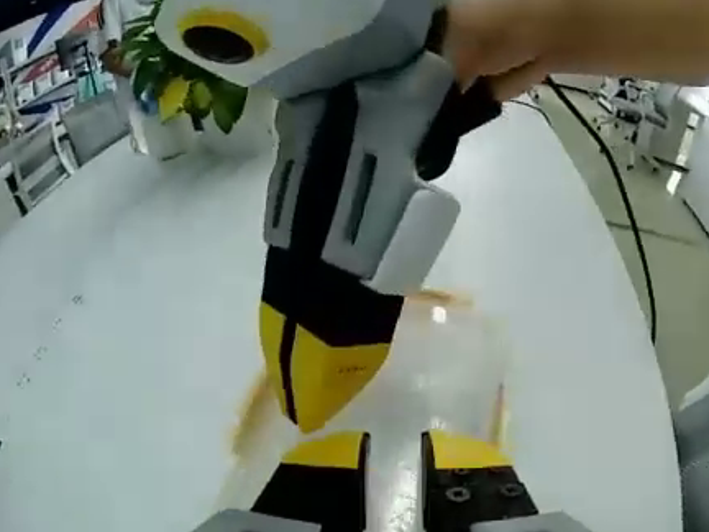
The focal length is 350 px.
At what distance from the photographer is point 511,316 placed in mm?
261

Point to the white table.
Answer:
(76, 406)

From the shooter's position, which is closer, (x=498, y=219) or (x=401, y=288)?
(x=401, y=288)

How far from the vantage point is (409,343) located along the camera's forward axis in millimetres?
253

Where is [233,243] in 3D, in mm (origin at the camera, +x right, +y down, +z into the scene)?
(-135, -24, 371)

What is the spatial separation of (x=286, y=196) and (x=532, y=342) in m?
0.22

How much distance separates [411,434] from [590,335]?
168 mm

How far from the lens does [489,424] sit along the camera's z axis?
19.6cm

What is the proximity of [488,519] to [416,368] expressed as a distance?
0.590 feet

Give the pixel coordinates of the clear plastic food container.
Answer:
(445, 365)

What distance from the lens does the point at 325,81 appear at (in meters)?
0.10

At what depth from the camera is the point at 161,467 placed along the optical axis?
187 mm

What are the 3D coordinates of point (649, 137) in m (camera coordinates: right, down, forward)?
(2.300, -1.061, 1.874)

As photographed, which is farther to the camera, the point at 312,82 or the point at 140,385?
the point at 140,385

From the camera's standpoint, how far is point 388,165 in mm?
85

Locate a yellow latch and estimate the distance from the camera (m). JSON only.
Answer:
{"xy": [251, 414], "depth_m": 0.218}

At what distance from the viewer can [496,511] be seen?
0.06 m

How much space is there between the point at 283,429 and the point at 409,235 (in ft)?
0.59

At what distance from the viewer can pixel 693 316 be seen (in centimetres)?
104.6

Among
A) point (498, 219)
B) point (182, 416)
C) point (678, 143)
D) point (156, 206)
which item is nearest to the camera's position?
point (182, 416)
